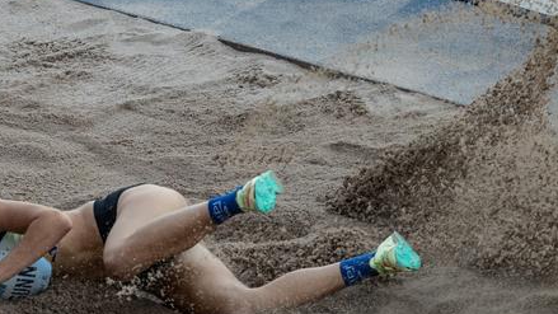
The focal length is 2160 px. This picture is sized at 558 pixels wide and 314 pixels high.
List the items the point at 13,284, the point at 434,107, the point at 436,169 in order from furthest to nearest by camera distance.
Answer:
the point at 434,107, the point at 436,169, the point at 13,284

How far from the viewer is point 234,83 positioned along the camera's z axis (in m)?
10.1

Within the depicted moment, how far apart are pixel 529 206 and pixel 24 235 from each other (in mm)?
1900

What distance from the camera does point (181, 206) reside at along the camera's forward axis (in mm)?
7074

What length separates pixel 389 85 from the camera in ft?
33.4

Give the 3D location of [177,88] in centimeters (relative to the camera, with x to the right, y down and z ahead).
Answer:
(-47, -32, 1001)

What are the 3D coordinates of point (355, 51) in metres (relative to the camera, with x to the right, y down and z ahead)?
(0.38, -0.53, 10.80)

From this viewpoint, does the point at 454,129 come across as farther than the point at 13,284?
Yes

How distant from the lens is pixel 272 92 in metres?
9.98

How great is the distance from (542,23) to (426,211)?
384 centimetres

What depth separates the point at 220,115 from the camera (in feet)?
31.4

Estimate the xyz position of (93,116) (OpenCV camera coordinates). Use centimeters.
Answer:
(-81, -18, 944)

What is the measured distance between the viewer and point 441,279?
23.1ft

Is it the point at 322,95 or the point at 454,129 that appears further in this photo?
the point at 322,95

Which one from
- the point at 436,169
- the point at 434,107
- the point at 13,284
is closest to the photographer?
the point at 13,284

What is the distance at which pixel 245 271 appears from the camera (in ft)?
23.7

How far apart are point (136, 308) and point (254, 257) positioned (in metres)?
0.61

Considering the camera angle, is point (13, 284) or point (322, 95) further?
point (322, 95)

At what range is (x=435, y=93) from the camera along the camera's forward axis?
10.0 m

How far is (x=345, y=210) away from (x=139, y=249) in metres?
1.61

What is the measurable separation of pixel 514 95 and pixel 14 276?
2317 mm

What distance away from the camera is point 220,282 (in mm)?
6682

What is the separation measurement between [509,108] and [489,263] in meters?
1.07
